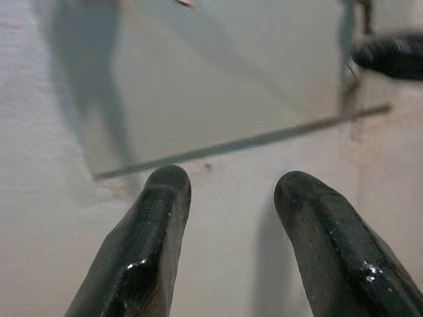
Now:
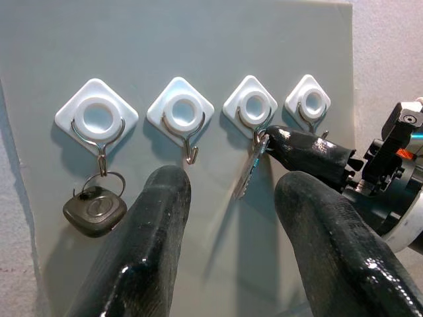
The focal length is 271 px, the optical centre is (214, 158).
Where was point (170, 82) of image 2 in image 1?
out of view
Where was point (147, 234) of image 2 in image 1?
on the gripper
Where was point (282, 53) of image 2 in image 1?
out of view
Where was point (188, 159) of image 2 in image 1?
out of view
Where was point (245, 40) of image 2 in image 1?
out of view
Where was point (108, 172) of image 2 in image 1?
out of view
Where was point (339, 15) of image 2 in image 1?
out of view
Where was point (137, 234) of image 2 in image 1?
on the gripper
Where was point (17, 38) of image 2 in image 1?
out of view
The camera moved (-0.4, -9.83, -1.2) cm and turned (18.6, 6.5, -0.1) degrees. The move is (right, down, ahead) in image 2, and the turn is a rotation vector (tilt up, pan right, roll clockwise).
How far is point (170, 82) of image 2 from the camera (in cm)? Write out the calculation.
Match in image 1: out of view, so can't triangulate
Depth by eye: about 19.3 cm
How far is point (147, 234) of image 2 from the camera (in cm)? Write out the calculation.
Match in image 1: it moves with the camera, so can't triangulate
Depth by eye: about 6.1 cm
